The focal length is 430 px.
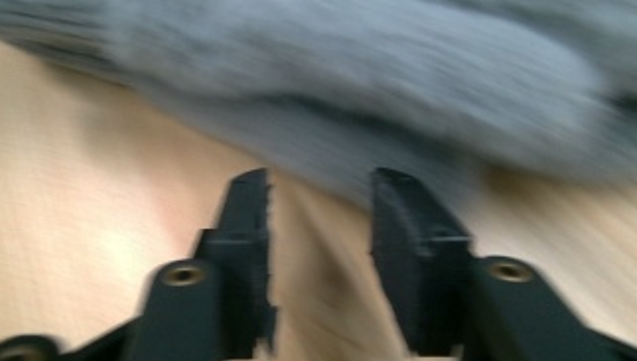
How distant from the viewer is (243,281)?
70mm

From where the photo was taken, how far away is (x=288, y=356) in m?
0.110

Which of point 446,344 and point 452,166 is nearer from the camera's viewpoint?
point 446,344

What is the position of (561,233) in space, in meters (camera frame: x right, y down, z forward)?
(0.067, 0.015, 0.125)

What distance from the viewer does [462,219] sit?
10.8cm

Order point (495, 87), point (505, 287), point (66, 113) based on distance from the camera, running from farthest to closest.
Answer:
point (66, 113), point (495, 87), point (505, 287)

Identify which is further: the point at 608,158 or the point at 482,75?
the point at 608,158

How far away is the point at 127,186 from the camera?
0.132 meters

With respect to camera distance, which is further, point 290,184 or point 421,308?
point 290,184

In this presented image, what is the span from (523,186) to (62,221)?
0.460 ft

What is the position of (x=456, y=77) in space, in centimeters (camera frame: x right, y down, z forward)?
(2.7, -2.0, 8.5)

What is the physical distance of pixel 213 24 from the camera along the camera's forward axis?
0.104 m

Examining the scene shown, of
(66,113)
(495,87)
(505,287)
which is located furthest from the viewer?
(66,113)

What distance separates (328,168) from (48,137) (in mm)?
102

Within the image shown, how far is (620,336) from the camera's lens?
11.3 centimetres

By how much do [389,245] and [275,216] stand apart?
5.0 cm

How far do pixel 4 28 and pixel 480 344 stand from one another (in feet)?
0.439

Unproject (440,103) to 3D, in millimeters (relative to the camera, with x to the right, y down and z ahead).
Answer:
(24, -15, 86)

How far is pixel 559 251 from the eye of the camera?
0.401 feet

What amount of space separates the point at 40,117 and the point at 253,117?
0.088m

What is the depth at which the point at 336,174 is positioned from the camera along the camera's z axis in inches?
4.34

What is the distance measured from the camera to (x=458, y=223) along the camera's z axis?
74 mm

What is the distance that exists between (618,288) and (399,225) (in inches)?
3.06
